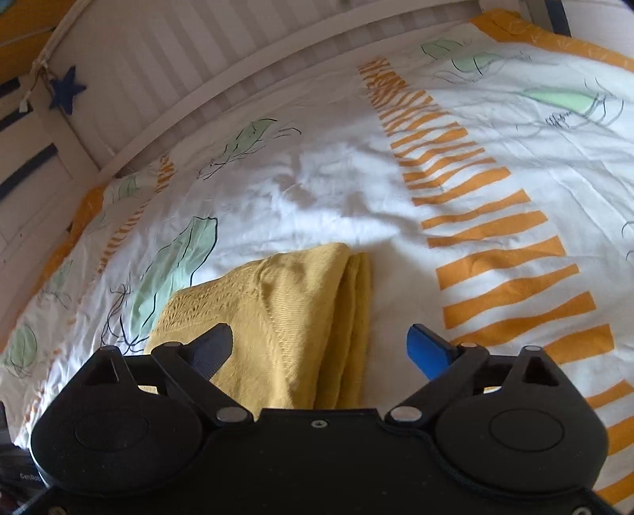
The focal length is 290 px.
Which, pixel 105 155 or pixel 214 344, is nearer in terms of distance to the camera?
pixel 214 344

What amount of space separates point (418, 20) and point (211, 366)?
3.535 feet

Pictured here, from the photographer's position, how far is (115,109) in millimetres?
925

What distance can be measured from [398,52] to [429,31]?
162 millimetres

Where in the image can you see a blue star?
[67,89]

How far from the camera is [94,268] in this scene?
67.6cm

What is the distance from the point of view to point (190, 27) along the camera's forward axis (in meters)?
0.733

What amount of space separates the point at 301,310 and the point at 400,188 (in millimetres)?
168

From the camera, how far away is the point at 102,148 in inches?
40.91

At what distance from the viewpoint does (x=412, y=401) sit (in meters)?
0.060

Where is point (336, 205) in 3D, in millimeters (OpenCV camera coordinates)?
(16, -55, 299)

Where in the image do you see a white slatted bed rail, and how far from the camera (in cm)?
(178,79), 87.2 cm

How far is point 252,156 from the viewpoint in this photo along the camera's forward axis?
60.9 centimetres

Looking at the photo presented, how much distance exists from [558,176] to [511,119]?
12.8 cm

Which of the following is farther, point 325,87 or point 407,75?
point 325,87

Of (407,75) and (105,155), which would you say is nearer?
(407,75)

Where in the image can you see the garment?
(285, 317)

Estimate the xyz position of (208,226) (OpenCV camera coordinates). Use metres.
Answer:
(-0.173, -0.051, 0.434)

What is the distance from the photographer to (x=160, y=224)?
2.045 ft

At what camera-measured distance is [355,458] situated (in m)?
0.045
